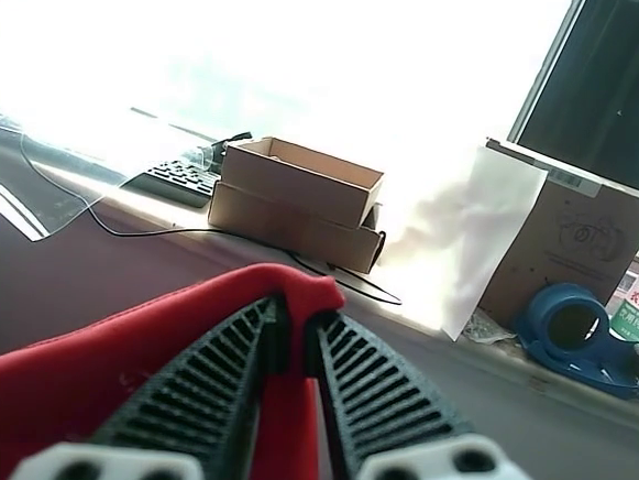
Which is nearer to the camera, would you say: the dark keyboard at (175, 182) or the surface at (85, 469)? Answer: surface at (85, 469)
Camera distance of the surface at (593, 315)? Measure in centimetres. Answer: 58.6
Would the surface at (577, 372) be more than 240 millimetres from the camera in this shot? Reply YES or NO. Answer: YES
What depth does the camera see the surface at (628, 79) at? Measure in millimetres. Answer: 788
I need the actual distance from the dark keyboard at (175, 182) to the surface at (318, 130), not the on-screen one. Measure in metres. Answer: 0.335
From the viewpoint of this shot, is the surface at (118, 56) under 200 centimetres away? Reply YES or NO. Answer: YES
